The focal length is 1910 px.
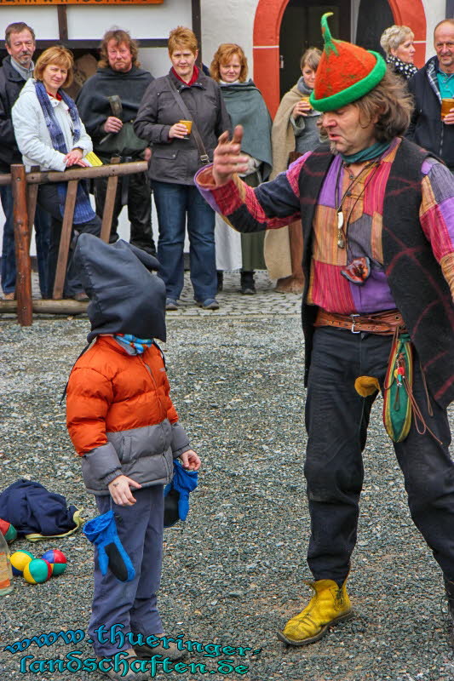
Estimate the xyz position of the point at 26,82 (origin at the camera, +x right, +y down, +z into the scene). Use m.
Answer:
(-1.60, -2.07, 15.31)

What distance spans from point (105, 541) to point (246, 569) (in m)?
1.75

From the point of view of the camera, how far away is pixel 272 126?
56.0 ft

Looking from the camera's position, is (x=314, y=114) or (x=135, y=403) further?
(x=314, y=114)

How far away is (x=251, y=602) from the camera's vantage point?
700 cm

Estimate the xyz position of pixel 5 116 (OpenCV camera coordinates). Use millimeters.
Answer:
(-1792, -1817, 15461)

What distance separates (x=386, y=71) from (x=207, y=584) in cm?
223

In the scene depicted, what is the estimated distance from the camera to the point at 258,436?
410 inches

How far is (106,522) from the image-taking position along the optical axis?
579 cm

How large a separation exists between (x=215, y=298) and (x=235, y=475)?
7.93 meters

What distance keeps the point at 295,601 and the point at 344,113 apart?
197 cm

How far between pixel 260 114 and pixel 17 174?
2895 mm

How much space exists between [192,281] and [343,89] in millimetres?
10411

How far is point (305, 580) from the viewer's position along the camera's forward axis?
7.16m

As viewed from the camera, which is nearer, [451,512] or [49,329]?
[451,512]

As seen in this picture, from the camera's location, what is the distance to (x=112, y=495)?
565cm

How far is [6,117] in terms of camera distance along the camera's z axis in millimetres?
15477

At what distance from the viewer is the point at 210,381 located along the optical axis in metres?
12.3

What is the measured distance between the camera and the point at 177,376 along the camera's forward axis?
1252 centimetres

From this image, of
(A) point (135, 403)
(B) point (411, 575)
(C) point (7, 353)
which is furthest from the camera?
(C) point (7, 353)

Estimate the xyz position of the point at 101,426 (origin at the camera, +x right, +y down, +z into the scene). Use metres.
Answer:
(-0.37, 0.26, 5.72)

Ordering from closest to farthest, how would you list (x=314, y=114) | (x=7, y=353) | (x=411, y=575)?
(x=411, y=575)
(x=7, y=353)
(x=314, y=114)

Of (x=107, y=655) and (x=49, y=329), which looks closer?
(x=107, y=655)
